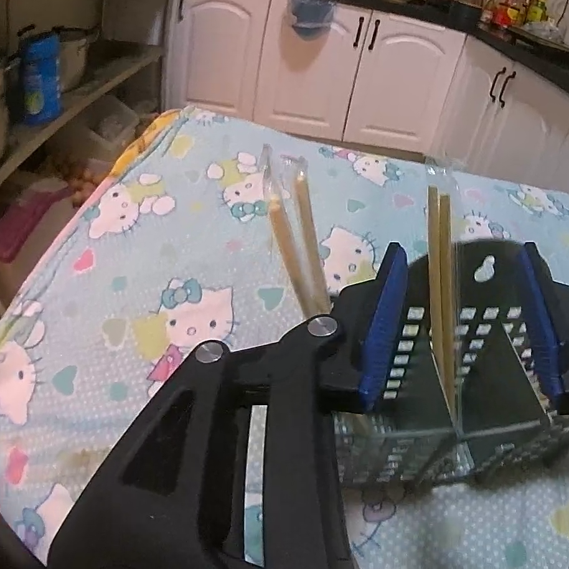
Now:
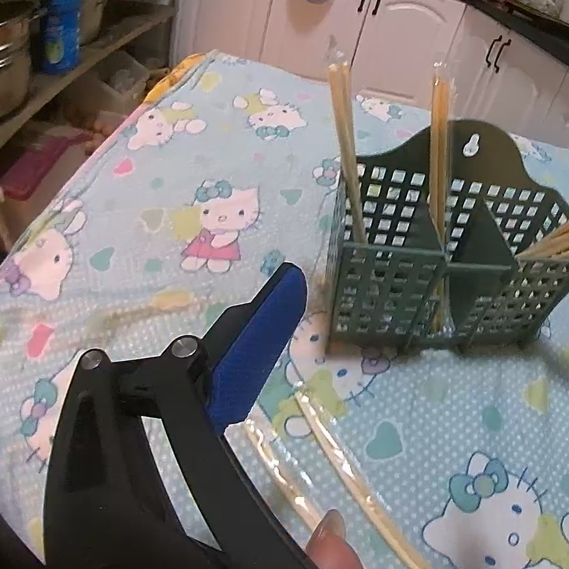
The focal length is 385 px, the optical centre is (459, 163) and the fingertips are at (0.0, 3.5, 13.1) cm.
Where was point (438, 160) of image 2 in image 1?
[441, 296]
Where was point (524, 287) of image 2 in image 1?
[555, 429]
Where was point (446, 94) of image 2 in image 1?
[447, 215]
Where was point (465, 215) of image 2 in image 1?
[479, 341]
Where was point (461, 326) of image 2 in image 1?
[479, 464]
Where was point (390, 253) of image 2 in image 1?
[384, 434]
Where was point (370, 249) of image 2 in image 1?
[364, 434]
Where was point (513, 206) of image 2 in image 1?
[537, 324]
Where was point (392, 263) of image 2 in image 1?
[388, 440]
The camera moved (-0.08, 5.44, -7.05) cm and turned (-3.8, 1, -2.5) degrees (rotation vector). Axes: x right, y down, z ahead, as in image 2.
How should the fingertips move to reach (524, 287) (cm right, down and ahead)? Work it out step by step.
Match in image 1: (555, 429)
Lens distortion: too large to triangulate
Depth: about 25.6 cm
Right of the camera: about 4.5 cm
Down from the camera: about 8.6 cm
Offset = (right, down, depth) - fingertips = (4.5, 8.6, 25.6) - (0.0, 3.5, 13.1) = (4.5, 5.1, 12.5) cm
Between the fingers? no
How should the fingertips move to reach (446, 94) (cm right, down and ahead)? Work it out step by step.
Match in image 1: (447, 215)
Lens distortion: small
With the camera's turn undone = (447, 215) rotated by (3.8, -1, 2.5) degrees = (439, 189)
Parallax in y = 189 - 94 = 95 px
Pixels from centre = 189 - 163 = 26 px
Depth = (focal length * move down - pixels from centre * move ahead) / parallax = (385 * 5.44 - 26 * (-7.05)) / 95 = (2094.4 - (-183.3)) / 95 = 2277.7 / 95 = 24.0 cm
Right of the camera = (x - centre x) * depth / focal length = (446 - 459) * 24.0 / 385 = -0.8 cm
Down from the camera = (y - centre y) * depth / focal length = (94 - 163) * 24.0 / 385 = -4.3 cm
Offset = (right, down, depth) - fingertips = (-0.8, -4.3, 24.0) - (0.0, 3.5, 13.1) = (-0.8, -7.8, 10.9) cm
Between the fingers? no
